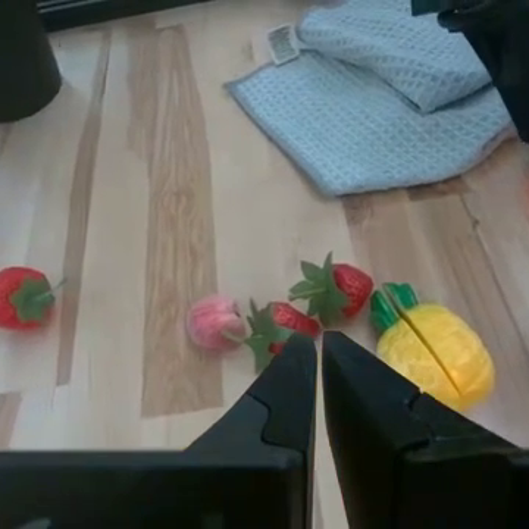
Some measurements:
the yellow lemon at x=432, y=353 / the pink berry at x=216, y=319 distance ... 112 mm
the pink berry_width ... 31 mm
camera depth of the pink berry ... 259 mm
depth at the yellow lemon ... 215 mm
